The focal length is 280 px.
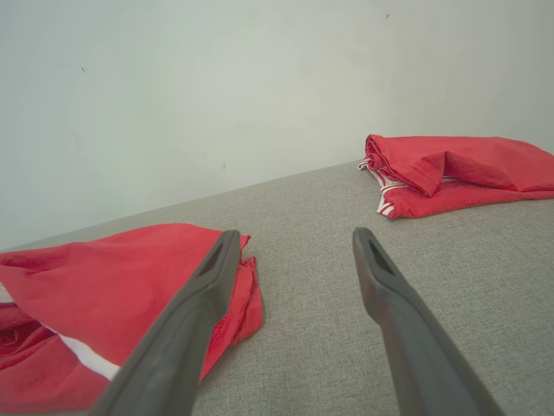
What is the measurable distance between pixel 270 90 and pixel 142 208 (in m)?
0.390

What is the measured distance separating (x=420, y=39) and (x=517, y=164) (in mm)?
383

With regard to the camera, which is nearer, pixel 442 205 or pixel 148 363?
pixel 148 363

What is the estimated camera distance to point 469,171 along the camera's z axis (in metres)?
0.267

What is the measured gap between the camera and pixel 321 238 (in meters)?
0.278

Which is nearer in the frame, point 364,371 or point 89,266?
point 364,371

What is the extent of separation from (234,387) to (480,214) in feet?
0.853

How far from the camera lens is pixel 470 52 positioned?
546 mm

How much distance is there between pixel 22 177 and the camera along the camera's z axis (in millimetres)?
652

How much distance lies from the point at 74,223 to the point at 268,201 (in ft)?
1.799

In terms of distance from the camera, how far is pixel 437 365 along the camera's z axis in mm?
54

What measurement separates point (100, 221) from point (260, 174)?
0.387m

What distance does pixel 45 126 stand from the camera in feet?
2.011

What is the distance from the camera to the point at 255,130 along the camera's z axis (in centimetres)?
61.4

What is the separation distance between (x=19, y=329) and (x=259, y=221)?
23.1 centimetres

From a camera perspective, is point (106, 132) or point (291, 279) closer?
point (291, 279)

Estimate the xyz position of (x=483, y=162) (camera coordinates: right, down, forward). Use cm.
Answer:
(20.6, -4.7, 26.7)

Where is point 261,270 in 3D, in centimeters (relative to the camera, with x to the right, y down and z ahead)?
(-1.4, 5.7, 25.9)

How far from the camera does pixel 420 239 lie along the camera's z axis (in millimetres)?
242

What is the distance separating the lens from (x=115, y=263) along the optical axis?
0.237 m

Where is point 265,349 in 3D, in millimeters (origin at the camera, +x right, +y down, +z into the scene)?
(-8, 97, 190)

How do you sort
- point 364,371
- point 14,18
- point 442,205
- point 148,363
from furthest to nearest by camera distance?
point 14,18
point 442,205
point 364,371
point 148,363

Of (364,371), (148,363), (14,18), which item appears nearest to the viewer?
(148,363)
